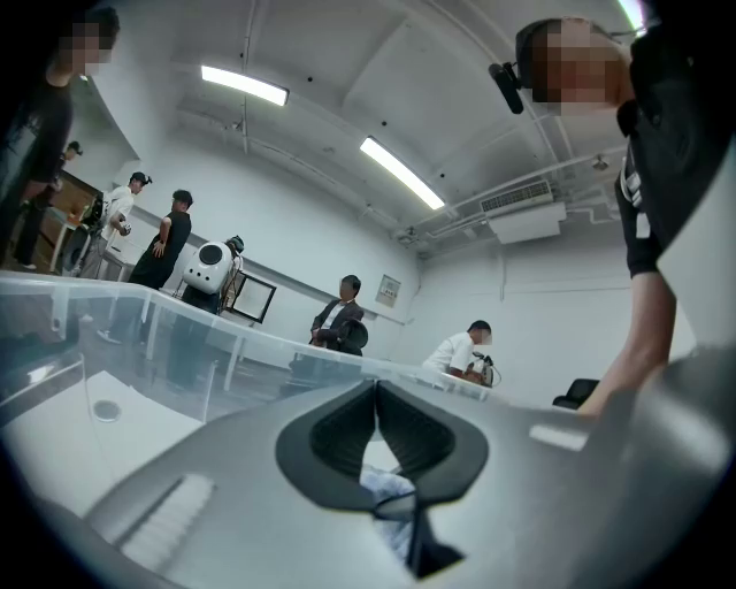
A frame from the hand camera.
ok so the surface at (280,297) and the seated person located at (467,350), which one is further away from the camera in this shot The surface at (280,297).
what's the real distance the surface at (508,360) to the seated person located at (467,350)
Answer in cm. 101.2 centimetres.
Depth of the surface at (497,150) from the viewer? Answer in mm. 1404 millimetres.
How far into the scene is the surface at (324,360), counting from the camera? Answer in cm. 27.6 centimetres.
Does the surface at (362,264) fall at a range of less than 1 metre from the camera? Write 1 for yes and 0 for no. 0
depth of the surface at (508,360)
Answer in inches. 67.3 inches.
